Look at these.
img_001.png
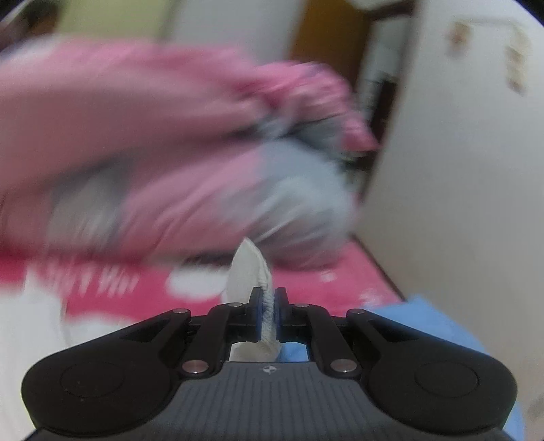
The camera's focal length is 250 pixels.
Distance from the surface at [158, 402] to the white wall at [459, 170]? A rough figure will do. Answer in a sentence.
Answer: The distance from the white wall at [459, 170] to the surface at [158, 402] is 130cm.
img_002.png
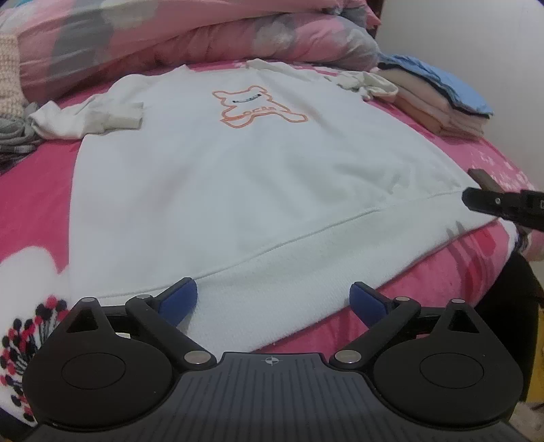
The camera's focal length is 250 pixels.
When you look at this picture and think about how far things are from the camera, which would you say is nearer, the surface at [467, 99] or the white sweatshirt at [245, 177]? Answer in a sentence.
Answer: Depth-wise, of the surface at [467, 99] and the white sweatshirt at [245, 177], the nearer is the white sweatshirt at [245, 177].
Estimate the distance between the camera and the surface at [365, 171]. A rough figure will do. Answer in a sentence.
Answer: The depth at the surface at [365, 171] is 25cm.
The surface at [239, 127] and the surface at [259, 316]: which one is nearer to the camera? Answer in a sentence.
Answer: Between the surface at [259, 316] and the surface at [239, 127], the nearer to the camera turns out to be the surface at [259, 316].
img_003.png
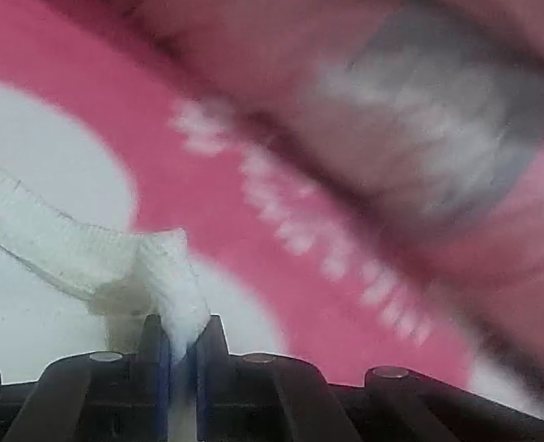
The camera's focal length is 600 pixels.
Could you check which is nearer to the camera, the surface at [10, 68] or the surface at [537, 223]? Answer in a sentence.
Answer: Comparing how far the surface at [10, 68] and the surface at [537, 223] are from the camera, the nearer is the surface at [10, 68].
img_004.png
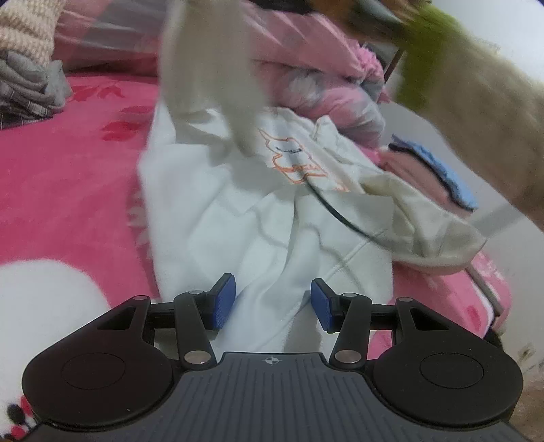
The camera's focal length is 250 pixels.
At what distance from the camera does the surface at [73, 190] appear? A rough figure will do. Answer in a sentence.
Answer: The surface at [73, 190] lies at roughly 14cm from the camera.
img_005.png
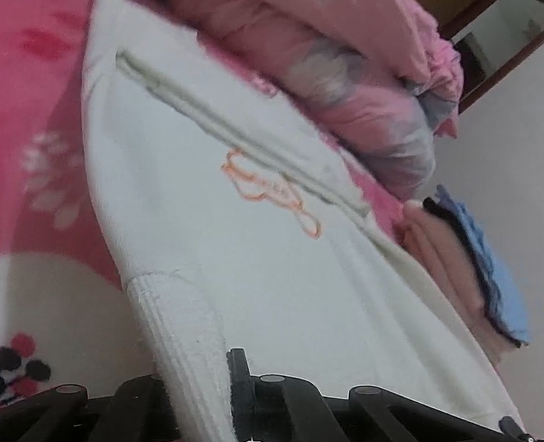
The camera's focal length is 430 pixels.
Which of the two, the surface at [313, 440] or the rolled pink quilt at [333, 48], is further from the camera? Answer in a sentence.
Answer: Comparing the surface at [313, 440] with the rolled pink quilt at [333, 48], the object at greater depth is the rolled pink quilt at [333, 48].
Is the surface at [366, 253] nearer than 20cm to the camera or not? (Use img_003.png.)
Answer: No.
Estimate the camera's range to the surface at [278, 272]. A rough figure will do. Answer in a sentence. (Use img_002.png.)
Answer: The photo places the surface at [278, 272] at a depth of 16cm.
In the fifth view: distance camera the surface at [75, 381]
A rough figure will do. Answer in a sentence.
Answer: The depth of the surface at [75, 381] is 15cm.
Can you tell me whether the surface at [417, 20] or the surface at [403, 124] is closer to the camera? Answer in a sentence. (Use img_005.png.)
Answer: Of the surface at [403, 124] and the surface at [417, 20], the one nearer the lens is the surface at [417, 20].
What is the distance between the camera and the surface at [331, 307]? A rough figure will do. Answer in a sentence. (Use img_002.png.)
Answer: The surface at [331, 307] appears at a camera distance of 15cm.
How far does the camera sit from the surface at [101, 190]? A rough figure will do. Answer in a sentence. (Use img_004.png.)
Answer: The camera's distance to the surface at [101, 190] comes out to 16cm.
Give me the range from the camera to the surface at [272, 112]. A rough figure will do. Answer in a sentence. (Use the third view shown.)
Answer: Judging by eye, the surface at [272, 112] is 34cm from the camera.
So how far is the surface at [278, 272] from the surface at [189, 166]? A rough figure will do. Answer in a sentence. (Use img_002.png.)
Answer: In the real scene, the surface at [278, 272] and the surface at [189, 166] are separated by 14cm, point to point.
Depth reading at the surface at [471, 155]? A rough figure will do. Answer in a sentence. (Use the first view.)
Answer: The surface at [471, 155] is at a depth of 84cm.
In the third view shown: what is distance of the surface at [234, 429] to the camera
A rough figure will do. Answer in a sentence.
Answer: Measured from the camera, the surface at [234, 429] is 9cm away.
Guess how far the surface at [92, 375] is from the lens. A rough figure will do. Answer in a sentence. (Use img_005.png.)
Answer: The surface at [92, 375] has a depth from the camera of 16cm.
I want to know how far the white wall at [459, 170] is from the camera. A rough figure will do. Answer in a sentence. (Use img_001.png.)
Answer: The distance between the lens and the white wall at [459, 170] is 92cm.
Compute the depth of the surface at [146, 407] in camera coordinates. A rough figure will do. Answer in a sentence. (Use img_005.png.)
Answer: The surface at [146, 407] has a depth from the camera of 8cm.
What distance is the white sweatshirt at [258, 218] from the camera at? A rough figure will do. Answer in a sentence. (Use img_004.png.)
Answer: The depth of the white sweatshirt at [258, 218] is 20cm.
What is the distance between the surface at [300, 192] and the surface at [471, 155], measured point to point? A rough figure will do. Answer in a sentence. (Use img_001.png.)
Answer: From the surface at [300, 192] to the surface at [471, 155] it is 100cm.
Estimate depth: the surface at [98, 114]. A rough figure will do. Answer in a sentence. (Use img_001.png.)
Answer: Looking through the camera, the surface at [98, 114] is about 24cm away.
